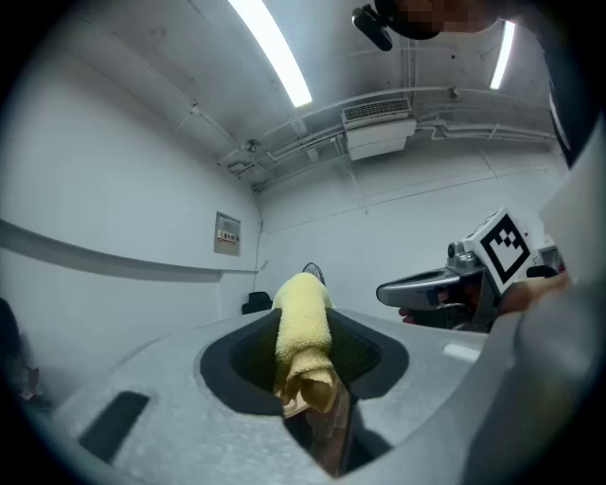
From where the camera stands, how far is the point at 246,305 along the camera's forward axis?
5.870 ft

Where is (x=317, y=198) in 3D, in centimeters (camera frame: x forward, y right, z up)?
(223.3, 22.9, 65.7)

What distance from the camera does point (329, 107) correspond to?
127.7 centimetres

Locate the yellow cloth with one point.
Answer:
(303, 332)

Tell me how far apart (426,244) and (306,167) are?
218.1 centimetres

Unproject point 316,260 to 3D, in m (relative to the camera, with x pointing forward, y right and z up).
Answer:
(2.008, 0.189, -0.308)

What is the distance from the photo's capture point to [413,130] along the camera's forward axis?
1355 millimetres

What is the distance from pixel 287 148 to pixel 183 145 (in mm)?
1396

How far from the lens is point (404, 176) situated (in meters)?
1.781

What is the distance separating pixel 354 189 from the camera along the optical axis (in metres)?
2.040

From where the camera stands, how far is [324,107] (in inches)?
50.23

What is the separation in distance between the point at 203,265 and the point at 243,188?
1.483 m

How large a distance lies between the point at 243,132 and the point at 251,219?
1350mm

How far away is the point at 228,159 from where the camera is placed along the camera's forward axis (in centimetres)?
185.6

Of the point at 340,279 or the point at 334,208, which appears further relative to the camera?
the point at 334,208

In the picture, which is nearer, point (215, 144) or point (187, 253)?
point (187, 253)

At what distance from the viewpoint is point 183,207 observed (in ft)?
4.056

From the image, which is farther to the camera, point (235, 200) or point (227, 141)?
point (235, 200)
